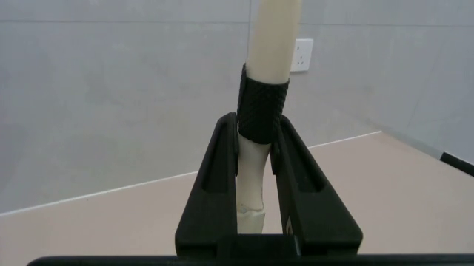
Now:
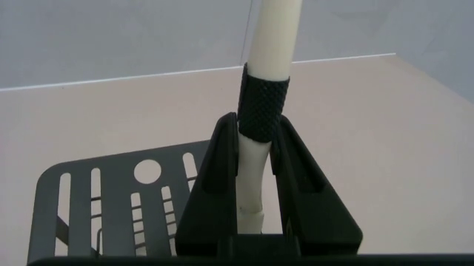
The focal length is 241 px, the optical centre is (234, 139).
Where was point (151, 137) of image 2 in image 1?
[164, 241]
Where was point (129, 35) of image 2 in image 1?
[147, 150]
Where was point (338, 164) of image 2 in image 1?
hidden
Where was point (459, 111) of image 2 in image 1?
[452, 181]
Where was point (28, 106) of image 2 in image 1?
[61, 219]
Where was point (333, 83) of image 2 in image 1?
[326, 168]
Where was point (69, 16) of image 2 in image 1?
[101, 144]
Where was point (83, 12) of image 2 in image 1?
[112, 140]
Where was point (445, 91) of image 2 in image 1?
[434, 161]
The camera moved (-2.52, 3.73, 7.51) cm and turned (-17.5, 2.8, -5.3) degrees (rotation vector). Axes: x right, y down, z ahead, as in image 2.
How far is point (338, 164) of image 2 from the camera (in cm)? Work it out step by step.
Match in image 1: hidden, so can't triangulate
Estimated depth ~ 41.6 cm
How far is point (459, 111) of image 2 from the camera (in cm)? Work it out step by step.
Match in image 1: (452, 181)
Lens distortion: too large to triangulate
Estimated depth ~ 61.3 cm
